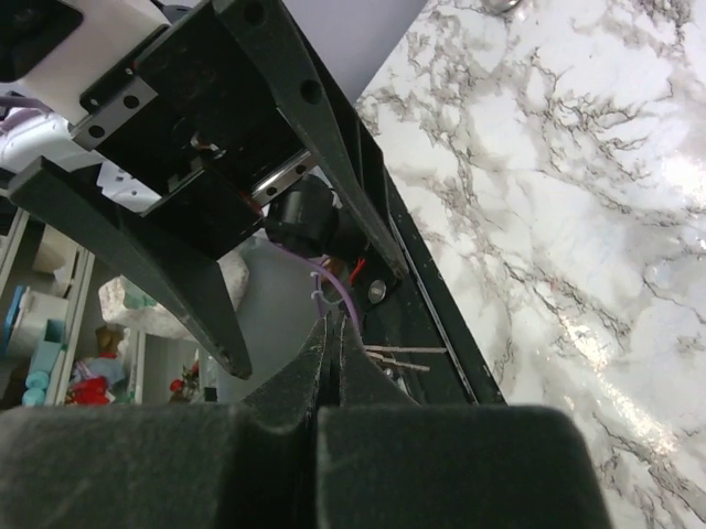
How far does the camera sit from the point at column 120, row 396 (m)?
1.978
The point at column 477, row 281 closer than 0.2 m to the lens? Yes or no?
No.
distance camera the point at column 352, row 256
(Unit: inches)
22.4
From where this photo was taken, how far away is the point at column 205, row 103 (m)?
0.178
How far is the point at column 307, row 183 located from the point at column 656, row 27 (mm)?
351
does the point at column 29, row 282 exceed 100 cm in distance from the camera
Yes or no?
Yes.
